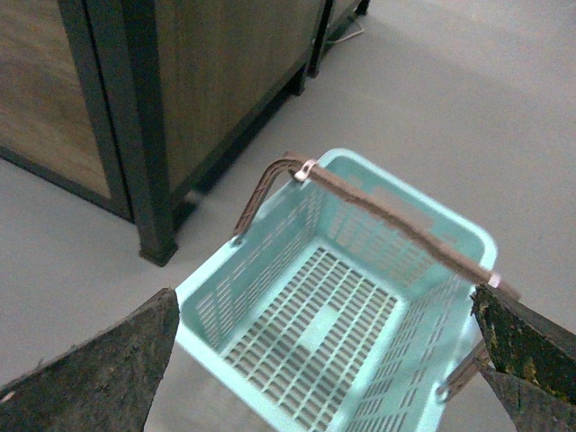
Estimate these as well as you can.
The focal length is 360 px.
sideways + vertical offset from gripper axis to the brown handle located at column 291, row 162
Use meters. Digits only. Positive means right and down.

[-0.005, 0.063]

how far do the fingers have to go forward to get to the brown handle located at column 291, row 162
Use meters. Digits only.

0.270

